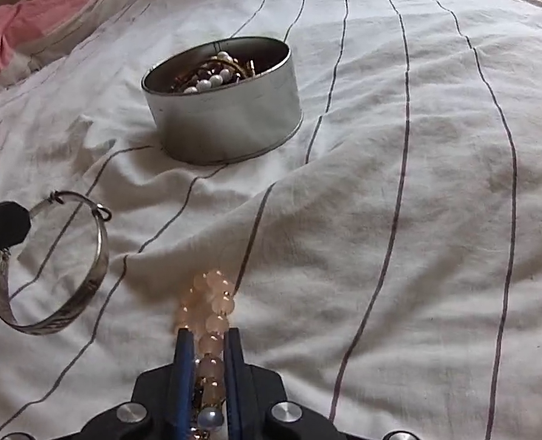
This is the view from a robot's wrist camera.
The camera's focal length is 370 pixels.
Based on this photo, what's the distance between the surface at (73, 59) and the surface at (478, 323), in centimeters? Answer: roughly 56.8 cm
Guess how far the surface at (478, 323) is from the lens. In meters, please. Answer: roughly 0.117 m
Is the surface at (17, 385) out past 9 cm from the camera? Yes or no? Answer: yes
